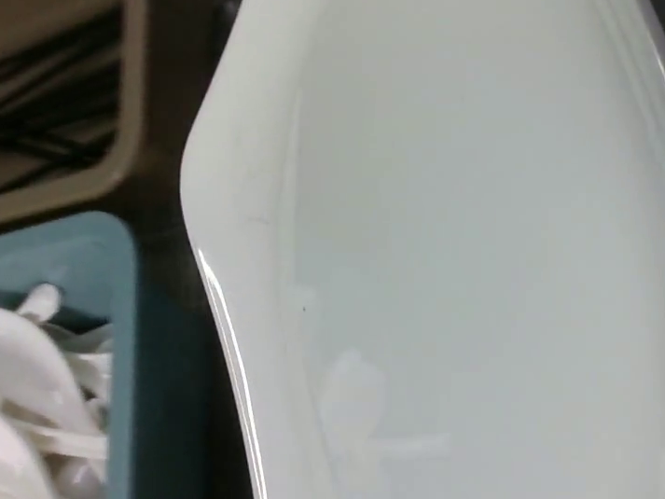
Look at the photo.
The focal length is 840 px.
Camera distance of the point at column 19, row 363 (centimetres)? about 48.9 centimetres
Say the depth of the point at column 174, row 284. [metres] about 0.497 metres
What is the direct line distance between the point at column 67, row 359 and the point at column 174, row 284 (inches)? about 2.7 inches
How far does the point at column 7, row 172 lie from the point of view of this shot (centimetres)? about 62.8 centimetres
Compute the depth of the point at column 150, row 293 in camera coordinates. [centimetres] about 42.6 centimetres
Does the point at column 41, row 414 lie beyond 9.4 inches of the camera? yes
